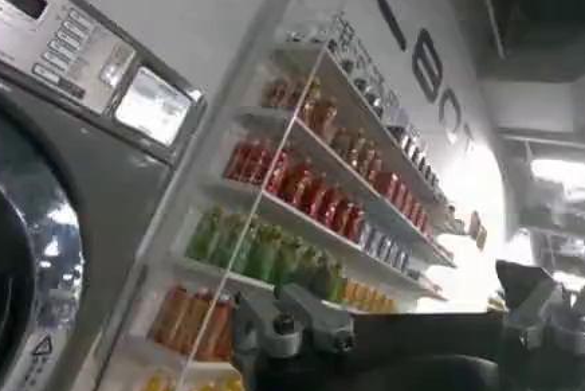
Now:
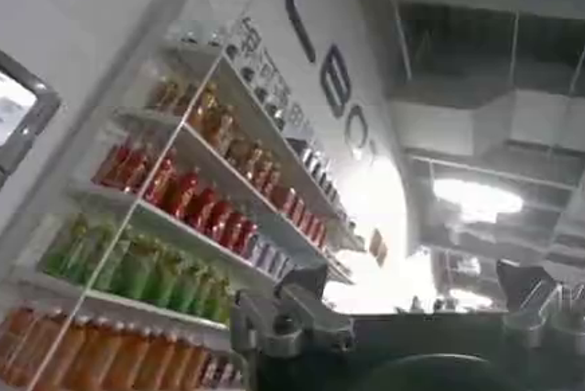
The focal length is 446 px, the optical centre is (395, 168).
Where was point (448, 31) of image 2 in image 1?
[541, 1]
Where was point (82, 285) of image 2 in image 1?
[223, 268]
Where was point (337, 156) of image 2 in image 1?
[433, 141]
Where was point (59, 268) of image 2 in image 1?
[203, 253]
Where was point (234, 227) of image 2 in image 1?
[343, 214]
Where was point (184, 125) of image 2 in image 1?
[296, 120]
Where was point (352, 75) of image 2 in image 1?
[443, 58]
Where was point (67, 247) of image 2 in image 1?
[207, 235]
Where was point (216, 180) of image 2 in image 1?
[325, 170]
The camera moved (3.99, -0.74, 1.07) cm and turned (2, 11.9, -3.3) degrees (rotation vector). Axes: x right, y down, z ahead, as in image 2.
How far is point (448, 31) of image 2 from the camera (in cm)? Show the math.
Same point in image 1: (541, 1)
Lens distortion: small
Without the rotation = (541, 1) rotated by (-2, -11.9, 3.3) degrees = (451, 31)
Shift in x = 451 - 448 = 3 px, too small to triangulate
Estimated depth ≈ 505.1 cm
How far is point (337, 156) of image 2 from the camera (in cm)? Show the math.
Same point in image 1: (433, 141)
Lens distortion: small
Without the rotation = (433, 141) rotated by (-2, -11.9, 3.3) degrees = (341, 156)
Shift in x = 341 - 337 = 4 px, too small to triangulate
Estimated depth ≈ 410.2 cm
